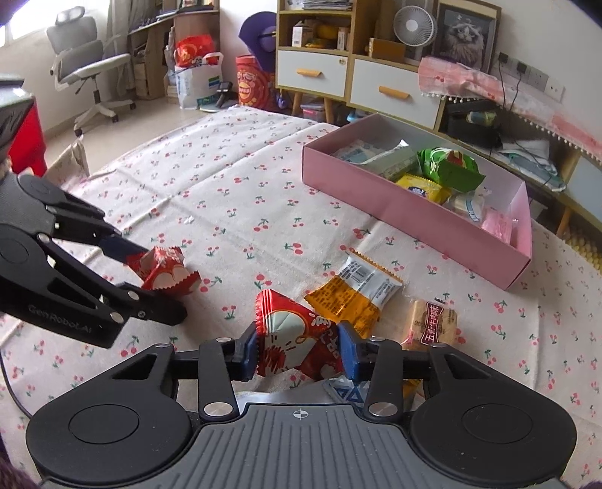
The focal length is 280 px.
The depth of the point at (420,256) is 24.0 centimetres.
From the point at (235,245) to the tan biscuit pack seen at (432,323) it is 16.6 centimetres.
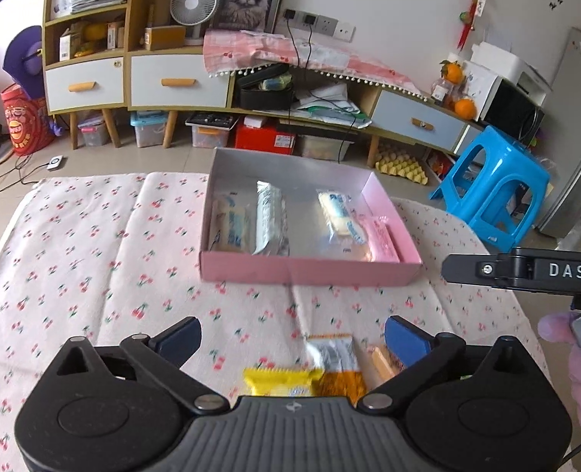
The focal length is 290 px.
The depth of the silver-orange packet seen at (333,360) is 23.4 centimetres.
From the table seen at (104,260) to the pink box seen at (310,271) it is 22.5 centimetres.
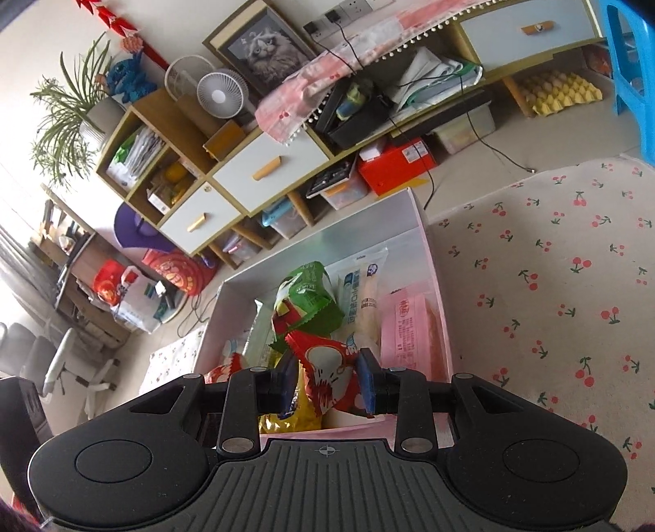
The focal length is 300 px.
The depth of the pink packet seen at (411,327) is 19.0 centimetres.
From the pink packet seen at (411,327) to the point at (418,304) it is 1.8 centimetres.
